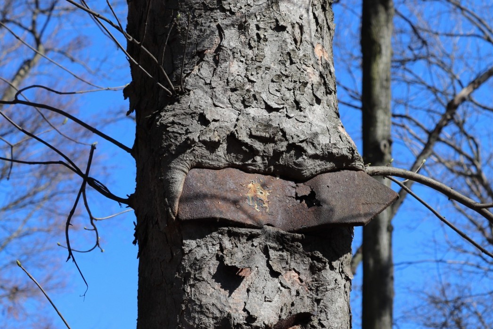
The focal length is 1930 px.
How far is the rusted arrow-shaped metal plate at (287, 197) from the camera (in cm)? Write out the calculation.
Endpoints: (179, 198), (392, 202)
Physical size ≈ 29.0 cm
Size in the image = √((392 - 179)² + (202 - 198)²) = 213 px
Distance = focal length · physical size / size in the image = 1930 · 29.0 / 213 = 262.8 cm
